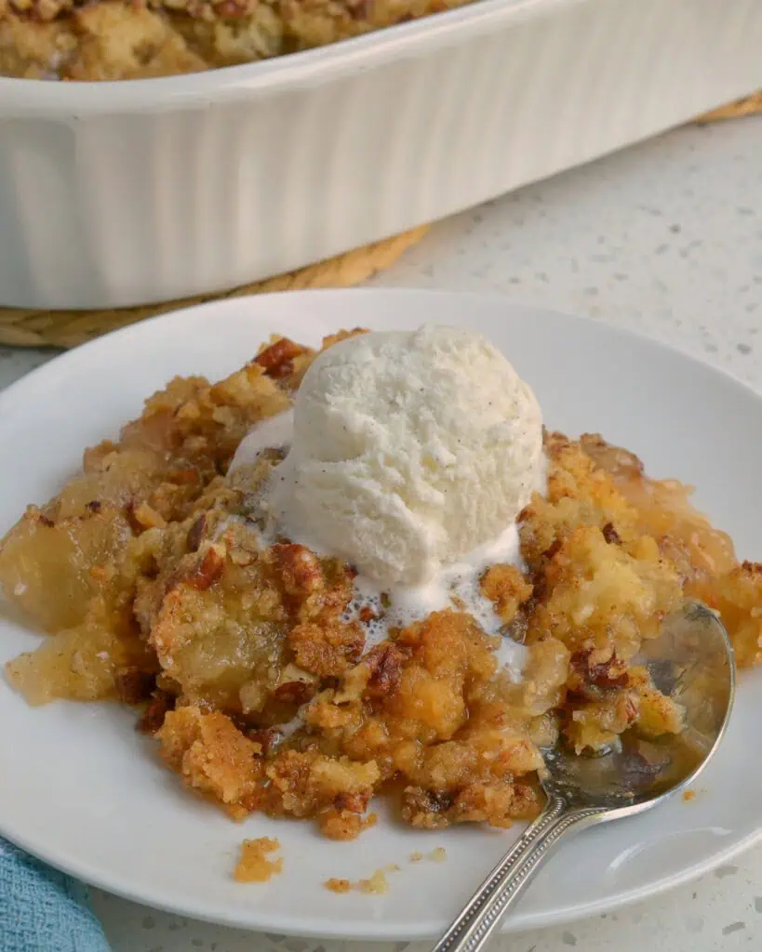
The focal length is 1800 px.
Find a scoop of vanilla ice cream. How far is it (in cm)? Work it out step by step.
Location: (408, 452)
Edge pixels: (285, 528), (521, 382)
Size in the image = sqrt((521 - 285)^2 + (528 - 382)^2) = 278 px
True size: about 6.9 cm
Depth = focal length * true size / size in the image = 1800 * 6.9 / 278 = 44.7 cm
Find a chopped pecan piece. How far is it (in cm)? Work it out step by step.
Location: (298, 570)
Edge pixels: (286, 545), (310, 594)
Size in the image = sqrt((310 - 286)^2 + (594 - 545)^2) = 55 px
True size: about 1.4 cm
Depth = focal length * true size / size in the image = 1800 * 1.4 / 55 = 45.8 cm
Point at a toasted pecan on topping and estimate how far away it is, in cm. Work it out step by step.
Location: (385, 668)
Edge pixels: (374, 697), (394, 643)
Size in the image = sqrt((394 - 374)^2 + (697 - 643)^2) = 58 px
True size: about 1.4 cm
Depth = focal length * true size / size in the image = 1800 * 1.4 / 58 = 43.4 cm
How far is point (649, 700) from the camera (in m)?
0.44
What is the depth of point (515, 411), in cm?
45.4
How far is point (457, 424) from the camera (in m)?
0.44
